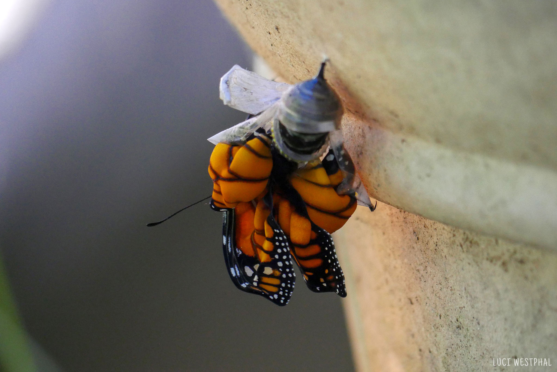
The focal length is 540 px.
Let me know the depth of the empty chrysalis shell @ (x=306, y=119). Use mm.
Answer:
94 mm.
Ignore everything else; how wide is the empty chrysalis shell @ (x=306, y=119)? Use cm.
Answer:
1.1 cm.
